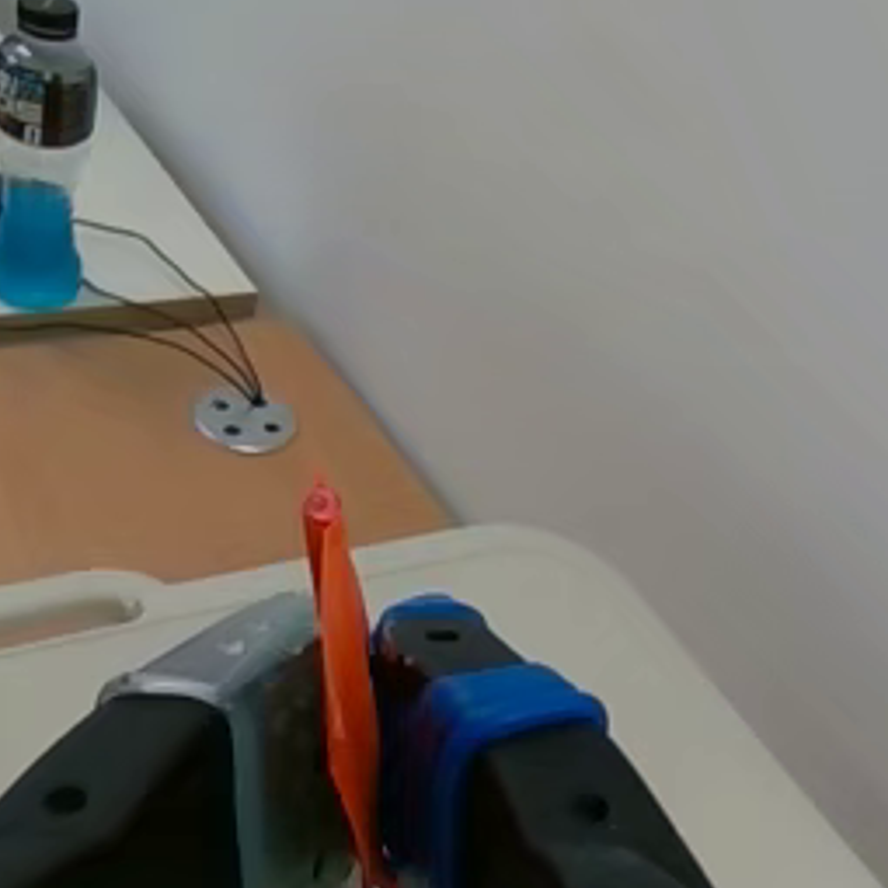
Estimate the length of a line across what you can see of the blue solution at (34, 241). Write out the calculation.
True span ≈ 8.8 cm
Endpoints: (34, 182), (34, 308)
Span in the image = 308 − 182 = 126 px
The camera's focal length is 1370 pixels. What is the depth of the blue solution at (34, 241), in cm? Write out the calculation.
Depth = focal length × true span ÷ span in the image = 1370 × 8.8 ÷ 126 = 95.7 cm
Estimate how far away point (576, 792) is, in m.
0.092
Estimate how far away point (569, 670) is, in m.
0.587
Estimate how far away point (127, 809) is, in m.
0.089
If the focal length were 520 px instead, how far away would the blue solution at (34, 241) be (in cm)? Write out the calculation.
Depth = focal length × true span ÷ span in the image = 520 × 8.8 ÷ 126 = 36.3 cm
